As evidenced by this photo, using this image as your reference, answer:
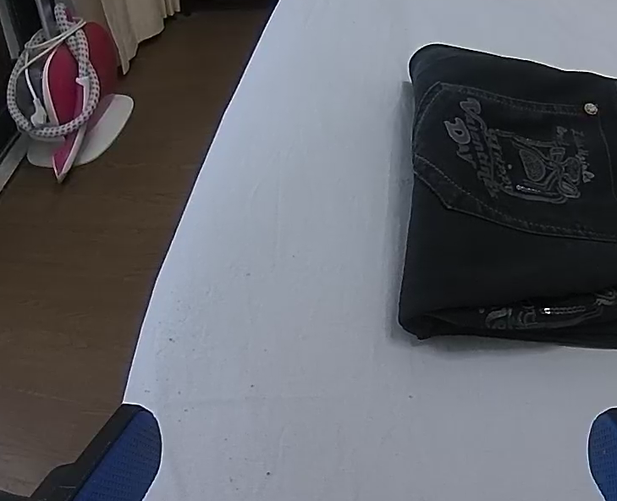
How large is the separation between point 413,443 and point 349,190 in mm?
193

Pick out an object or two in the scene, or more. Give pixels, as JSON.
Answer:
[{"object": "black pants", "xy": [593, 200]}]

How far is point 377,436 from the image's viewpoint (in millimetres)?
260

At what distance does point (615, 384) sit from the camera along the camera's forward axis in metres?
0.265

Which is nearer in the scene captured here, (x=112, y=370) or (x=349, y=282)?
(x=349, y=282)

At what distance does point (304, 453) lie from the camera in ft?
0.839

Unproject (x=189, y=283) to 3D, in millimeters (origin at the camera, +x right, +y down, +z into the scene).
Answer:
(-79, 21, 337)

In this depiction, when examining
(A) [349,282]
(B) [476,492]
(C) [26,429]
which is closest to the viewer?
(B) [476,492]

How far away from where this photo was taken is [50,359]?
1.224 metres

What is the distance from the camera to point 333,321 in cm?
30.9

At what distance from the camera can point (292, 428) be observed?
0.265 metres

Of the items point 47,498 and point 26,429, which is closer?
point 47,498

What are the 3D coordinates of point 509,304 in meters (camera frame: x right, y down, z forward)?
(0.120, 0.032, 0.295)

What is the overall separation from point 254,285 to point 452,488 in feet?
0.562

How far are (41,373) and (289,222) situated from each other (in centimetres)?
113.2

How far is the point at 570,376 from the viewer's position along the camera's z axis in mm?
273

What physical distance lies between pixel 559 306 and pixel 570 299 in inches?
0.40

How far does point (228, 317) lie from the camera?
31.5 cm
